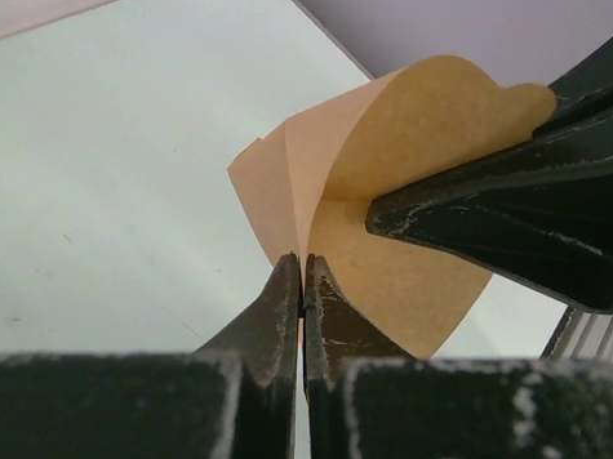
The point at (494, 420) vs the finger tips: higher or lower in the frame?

lower

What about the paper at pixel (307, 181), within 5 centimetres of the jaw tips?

yes

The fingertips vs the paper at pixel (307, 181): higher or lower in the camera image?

lower

